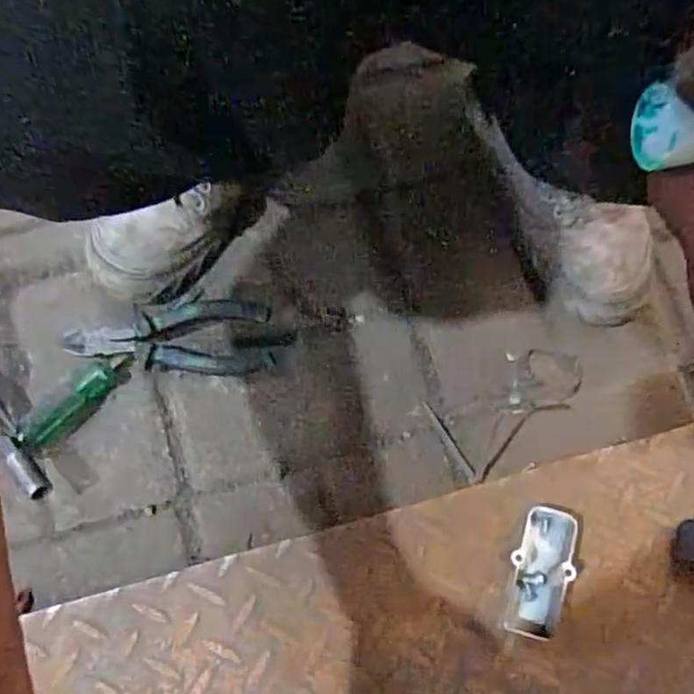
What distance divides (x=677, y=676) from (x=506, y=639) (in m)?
0.131

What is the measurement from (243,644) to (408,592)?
129mm

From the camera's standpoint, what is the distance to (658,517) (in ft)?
1.559

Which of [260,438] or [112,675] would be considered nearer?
[112,675]

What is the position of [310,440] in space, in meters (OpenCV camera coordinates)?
(-0.029, 0.077, 0.503)

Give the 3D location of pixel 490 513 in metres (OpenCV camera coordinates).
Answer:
(0.113, 0.130, 0.475)

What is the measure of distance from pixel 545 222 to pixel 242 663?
1.373 ft

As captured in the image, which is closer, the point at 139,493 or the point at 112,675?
the point at 112,675

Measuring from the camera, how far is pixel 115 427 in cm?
50.2

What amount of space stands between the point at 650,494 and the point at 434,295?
0.783ft

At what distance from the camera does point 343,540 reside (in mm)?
456

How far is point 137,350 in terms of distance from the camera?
1.654 feet

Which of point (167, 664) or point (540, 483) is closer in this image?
point (167, 664)

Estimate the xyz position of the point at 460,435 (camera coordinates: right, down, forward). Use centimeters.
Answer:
(9.3, 7.3, 50.5)

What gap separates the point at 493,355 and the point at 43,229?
38.4 centimetres

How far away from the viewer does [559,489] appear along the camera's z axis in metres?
0.481

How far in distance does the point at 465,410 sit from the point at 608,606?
0.623 ft

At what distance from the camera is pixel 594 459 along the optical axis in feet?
1.618

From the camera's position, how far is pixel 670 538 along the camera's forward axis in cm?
46.8

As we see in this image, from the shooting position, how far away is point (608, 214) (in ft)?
1.764

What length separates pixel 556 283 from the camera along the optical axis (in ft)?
1.775
